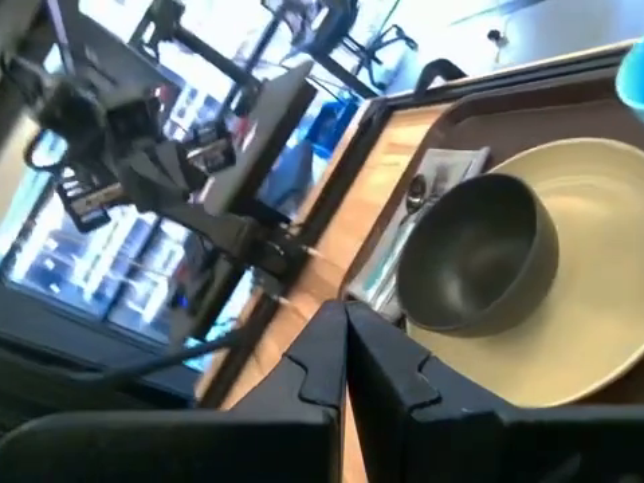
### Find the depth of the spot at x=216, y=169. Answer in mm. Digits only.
487

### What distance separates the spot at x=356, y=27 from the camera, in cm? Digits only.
333.5

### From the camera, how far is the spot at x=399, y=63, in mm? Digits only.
3157

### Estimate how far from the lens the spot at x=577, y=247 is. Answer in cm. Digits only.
37.5

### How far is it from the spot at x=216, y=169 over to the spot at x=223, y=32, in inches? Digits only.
131.2

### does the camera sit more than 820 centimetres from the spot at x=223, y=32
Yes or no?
No

